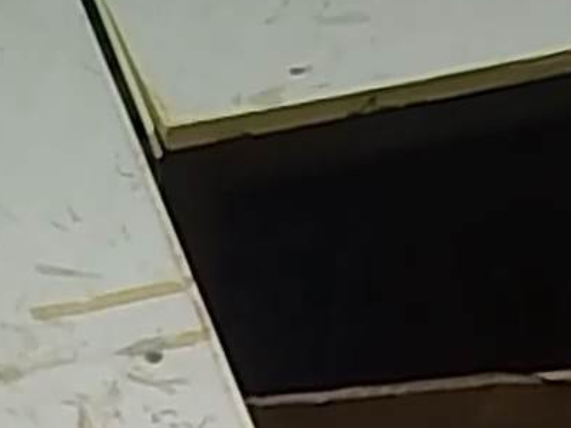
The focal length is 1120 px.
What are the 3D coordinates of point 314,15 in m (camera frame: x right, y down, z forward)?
(0.017, -0.132, 0.761)

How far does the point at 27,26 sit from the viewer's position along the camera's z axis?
0.786m

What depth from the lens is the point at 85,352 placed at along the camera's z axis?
0.517 m

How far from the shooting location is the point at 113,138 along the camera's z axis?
2.159 feet

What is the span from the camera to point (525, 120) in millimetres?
764

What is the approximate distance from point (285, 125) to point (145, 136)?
84 millimetres

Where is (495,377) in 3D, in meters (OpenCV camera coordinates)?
(0.152, 0.122, 0.882)

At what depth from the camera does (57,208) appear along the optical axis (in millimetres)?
601

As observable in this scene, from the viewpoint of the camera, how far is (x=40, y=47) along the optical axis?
75.4cm

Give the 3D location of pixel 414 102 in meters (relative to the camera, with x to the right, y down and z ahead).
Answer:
(0.075, -0.067, 0.708)

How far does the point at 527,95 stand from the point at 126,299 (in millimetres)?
315

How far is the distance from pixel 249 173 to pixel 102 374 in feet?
0.829

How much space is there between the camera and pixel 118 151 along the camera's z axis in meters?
0.648

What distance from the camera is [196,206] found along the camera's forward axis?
0.757 metres

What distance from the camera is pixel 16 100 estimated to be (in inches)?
27.17
